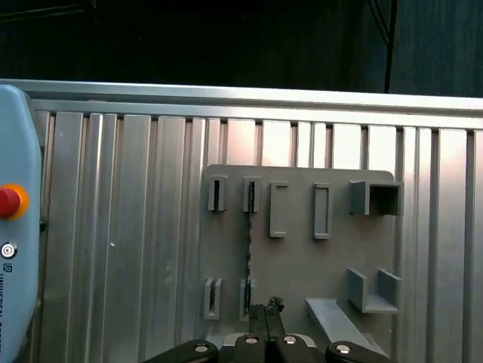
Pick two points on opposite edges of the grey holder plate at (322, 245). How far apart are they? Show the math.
Real size ≈ 20.9 cm
Edge pixels: (201, 254), (392, 261)
Size in pixels = √((392 - 201)² + (261 - 254)²) = 191 px
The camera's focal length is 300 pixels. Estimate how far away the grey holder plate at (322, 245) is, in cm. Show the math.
Depth = focal length · real size / size in pixels = 300 · 20.9 / 191 = 32.8 cm
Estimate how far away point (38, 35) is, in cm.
117.3
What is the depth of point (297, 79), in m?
1.15
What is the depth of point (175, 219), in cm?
33.5
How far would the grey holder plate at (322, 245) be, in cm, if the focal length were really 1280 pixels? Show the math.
Depth = focal length · real size / size in pixels = 1280 · 20.9 / 191 = 140.1 cm
